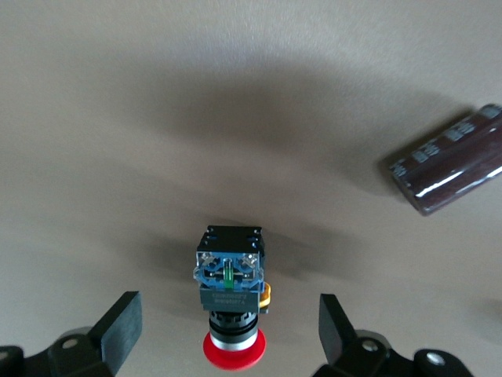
(1) how far forward must the claw go to be level with the red cap
Solution: 0.3 inches
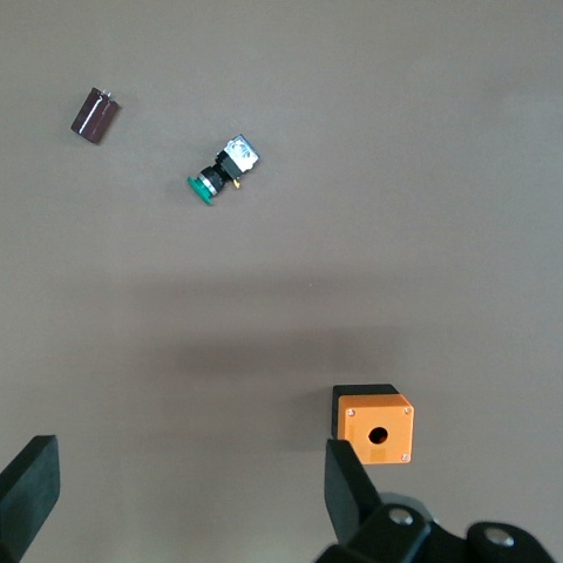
(2) how far forward must the claw go to be level with the dark purple block
Solution: 13.6 inches
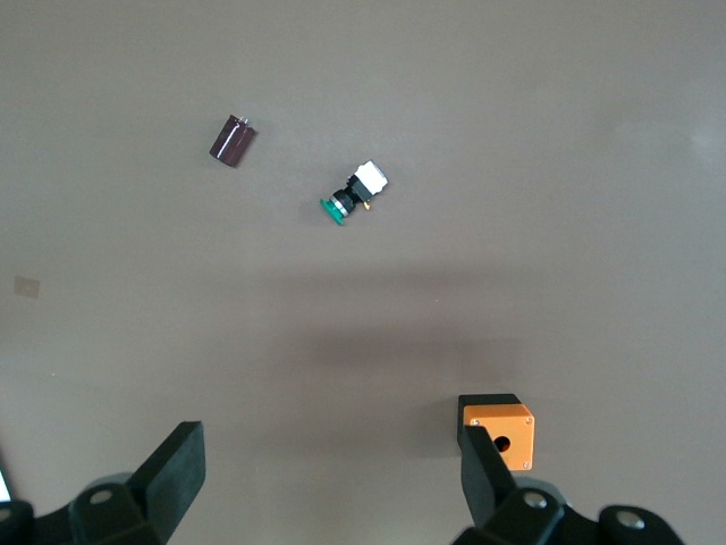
(3) how far forward must the claw go to be level with the dark purple block
Solution: 13.9 inches
